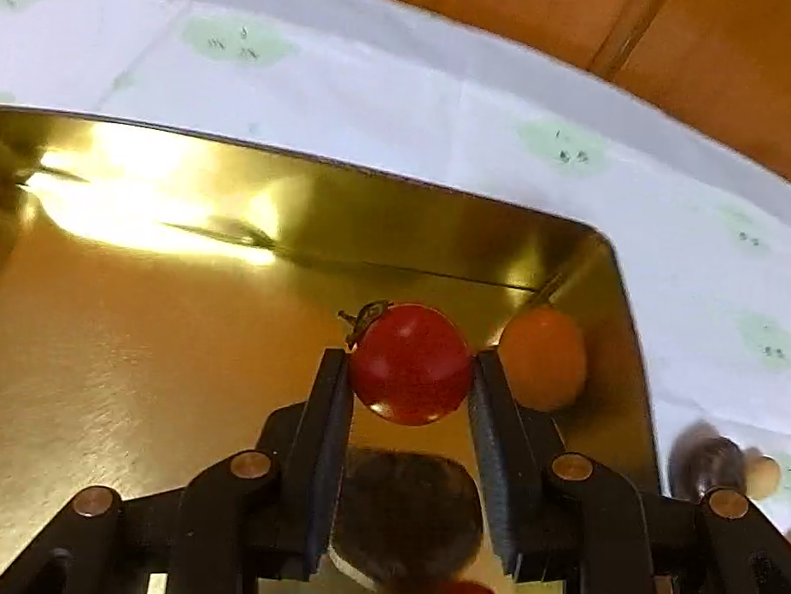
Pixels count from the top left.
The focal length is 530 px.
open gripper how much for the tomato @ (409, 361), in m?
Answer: 0.026 metres
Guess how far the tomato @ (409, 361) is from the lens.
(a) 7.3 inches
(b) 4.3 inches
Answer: b
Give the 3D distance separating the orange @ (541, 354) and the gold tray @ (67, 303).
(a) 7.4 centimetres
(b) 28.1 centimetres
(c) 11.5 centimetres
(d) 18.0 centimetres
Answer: d
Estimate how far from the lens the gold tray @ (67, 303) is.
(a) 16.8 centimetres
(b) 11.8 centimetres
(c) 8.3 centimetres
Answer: a
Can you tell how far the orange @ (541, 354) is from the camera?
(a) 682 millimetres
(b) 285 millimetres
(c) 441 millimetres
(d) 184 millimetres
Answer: d
